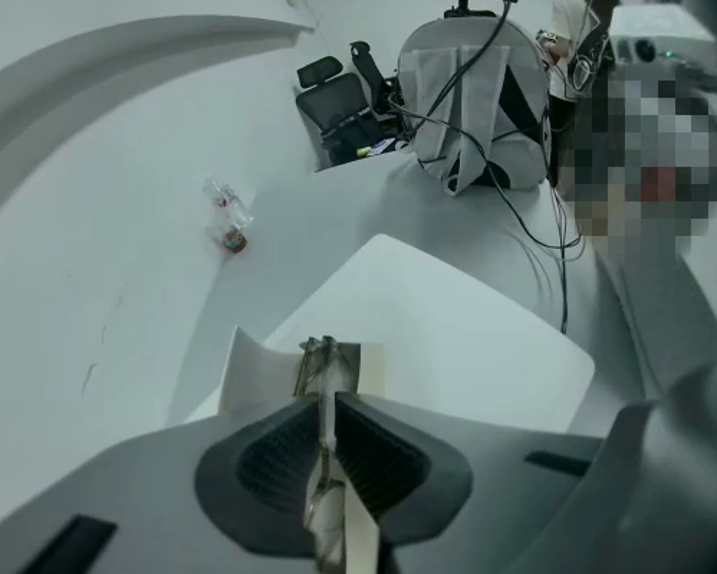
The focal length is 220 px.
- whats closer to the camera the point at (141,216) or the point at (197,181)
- The point at (141,216).
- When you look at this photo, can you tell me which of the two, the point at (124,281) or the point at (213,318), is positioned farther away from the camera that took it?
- The point at (213,318).
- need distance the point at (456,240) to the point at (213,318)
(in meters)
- About 0.626 metres.
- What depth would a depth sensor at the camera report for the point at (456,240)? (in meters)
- About 0.425 metres.
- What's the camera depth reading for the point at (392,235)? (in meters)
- About 0.484 metres.
